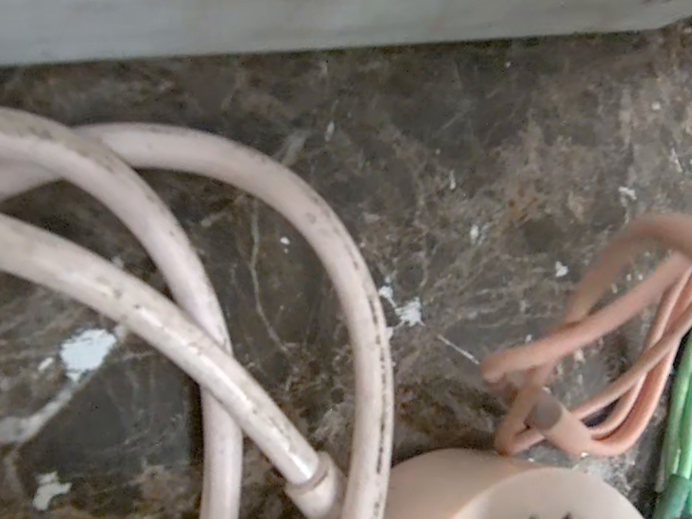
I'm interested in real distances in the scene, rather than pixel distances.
The Euclidean distance from the spot at 438,272 to the spot at 140,515 measures 8.7 centimeters.
The camera sees the spot at 45,356 at a depth of 10.2 centimeters.
The spot at 354,148 has a depth from the camera of 14.7 centimeters.
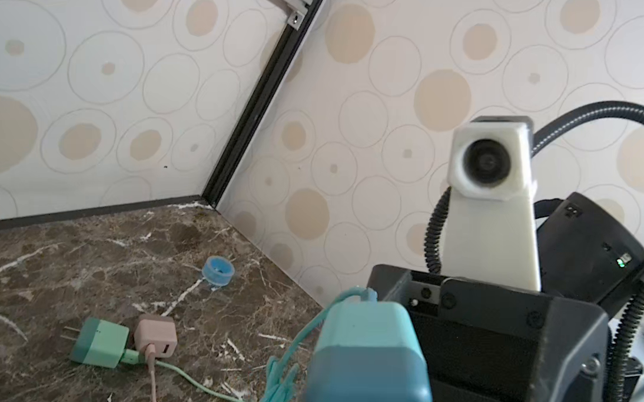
The Euclidean distance from the spot at 528,371 to the spot at 259,180 measures 77.0 centimeters.
The camera sees the spot at 372,92 at a depth of 77.1 centimeters.
The spot at 528,371 has a depth from the camera of 17.0 centimeters.
